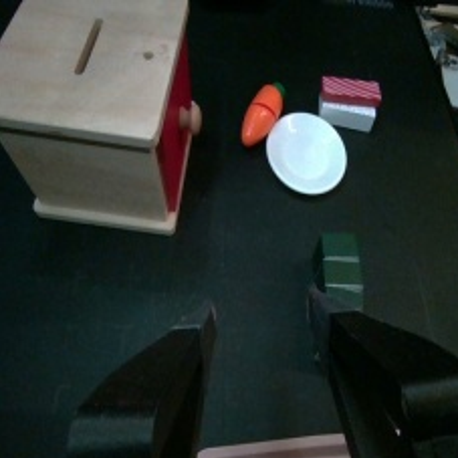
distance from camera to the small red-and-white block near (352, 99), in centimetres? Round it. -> 44 cm.
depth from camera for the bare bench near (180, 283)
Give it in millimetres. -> 333 mm.
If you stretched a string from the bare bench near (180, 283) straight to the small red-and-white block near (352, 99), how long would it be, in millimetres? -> 302 mm.
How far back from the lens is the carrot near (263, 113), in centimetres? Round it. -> 41 cm.
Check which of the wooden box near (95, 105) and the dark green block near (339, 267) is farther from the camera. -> The dark green block.
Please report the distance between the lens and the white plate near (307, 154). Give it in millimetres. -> 418 mm.
